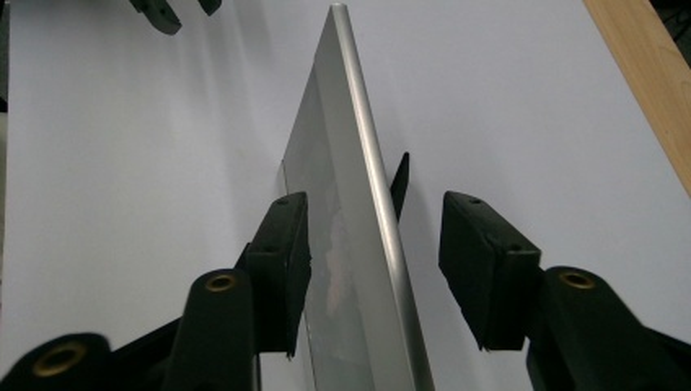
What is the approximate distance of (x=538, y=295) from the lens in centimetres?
6.9

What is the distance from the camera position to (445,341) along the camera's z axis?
243 millimetres

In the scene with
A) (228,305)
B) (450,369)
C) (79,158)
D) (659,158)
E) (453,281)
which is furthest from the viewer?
(659,158)

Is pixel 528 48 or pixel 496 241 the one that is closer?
pixel 496 241

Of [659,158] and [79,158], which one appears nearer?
[79,158]

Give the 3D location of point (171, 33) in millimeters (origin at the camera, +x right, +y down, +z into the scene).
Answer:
(-113, -106, 230)

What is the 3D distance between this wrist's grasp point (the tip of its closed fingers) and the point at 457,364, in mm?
179

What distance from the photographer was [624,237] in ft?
0.907

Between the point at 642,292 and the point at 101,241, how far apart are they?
39.8 centimetres

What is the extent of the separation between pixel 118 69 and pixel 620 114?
1.423 feet

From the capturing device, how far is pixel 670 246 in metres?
0.277

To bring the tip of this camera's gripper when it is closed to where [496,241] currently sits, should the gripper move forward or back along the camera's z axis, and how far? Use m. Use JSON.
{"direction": "back", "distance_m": 0.039}

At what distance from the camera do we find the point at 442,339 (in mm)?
243

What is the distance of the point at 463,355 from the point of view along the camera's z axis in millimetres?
241

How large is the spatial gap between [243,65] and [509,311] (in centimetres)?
29.0

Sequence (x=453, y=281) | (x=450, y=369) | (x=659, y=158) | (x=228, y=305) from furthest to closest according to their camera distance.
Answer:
1. (x=659, y=158)
2. (x=450, y=369)
3. (x=453, y=281)
4. (x=228, y=305)

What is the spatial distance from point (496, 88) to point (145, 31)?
31.0 centimetres

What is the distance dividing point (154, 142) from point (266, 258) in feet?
0.819

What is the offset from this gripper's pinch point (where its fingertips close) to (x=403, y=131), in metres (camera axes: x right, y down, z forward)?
(0.039, -0.059, 0.179)

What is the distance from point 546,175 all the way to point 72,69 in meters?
0.399

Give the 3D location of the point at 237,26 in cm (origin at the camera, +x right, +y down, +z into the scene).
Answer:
(-9.5, -14.9, 31.2)

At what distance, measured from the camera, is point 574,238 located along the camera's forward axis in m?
0.273

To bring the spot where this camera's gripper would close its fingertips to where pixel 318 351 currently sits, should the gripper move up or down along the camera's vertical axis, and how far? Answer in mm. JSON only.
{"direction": "down", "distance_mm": 84}

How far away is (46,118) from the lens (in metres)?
0.275

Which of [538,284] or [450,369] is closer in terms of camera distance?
[538,284]

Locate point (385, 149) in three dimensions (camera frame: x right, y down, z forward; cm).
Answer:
(3.3, -3.7, 28.5)

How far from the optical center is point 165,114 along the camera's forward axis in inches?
11.11
